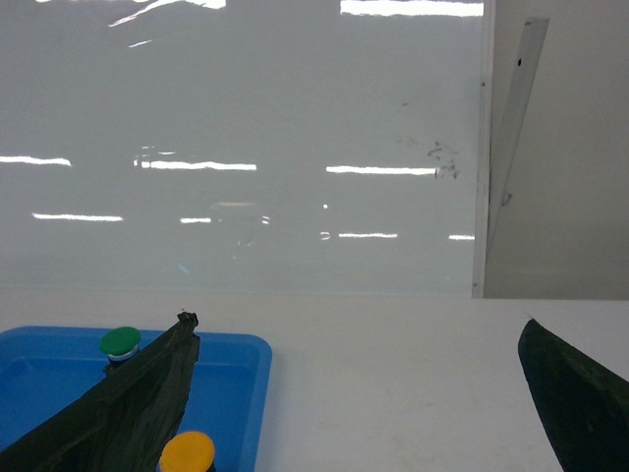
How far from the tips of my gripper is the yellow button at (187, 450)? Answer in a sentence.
The distance separating the yellow button at (187, 450) from the fingertips is 9.6 inches.

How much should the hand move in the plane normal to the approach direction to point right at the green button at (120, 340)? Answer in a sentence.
The sideways and vertical offset from the gripper's axis to the green button at (120, 340) is 8.2 inches left and 7.9 inches down.

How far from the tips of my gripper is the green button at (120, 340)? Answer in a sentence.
The distance separating the green button at (120, 340) from the fingertips is 13.9 inches.

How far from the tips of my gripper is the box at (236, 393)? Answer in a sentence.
The distance separating the box at (236, 393) from the fingertips is 14.4 inches.

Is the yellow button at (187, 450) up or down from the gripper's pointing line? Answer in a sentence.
To aim directly at the yellow button at (187, 450), the end effector must shift, in its own frame, down.

